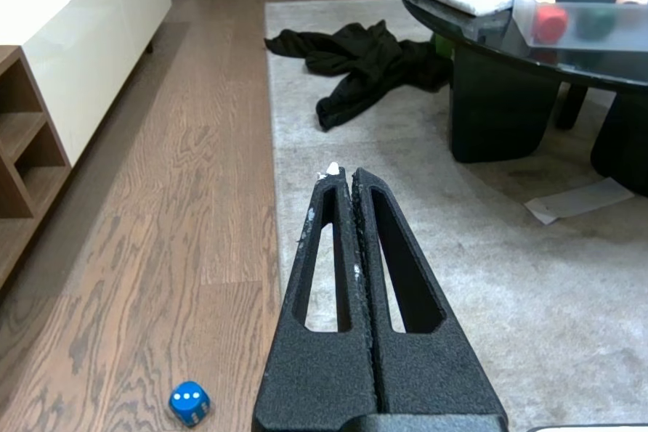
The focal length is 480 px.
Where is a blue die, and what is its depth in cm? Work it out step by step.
Location: (190, 403)
Endpoints: (175, 388), (205, 418)
Span in the image = √((205 - 175)² + (418 - 388)²) = 42 px
True span ≈ 6.8 cm
Distance = focal length × true span / span in the image = 480 × 6.8 / 42 = 77.7 cm
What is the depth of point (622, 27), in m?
0.763
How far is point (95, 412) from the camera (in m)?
0.763
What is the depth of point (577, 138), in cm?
131.6
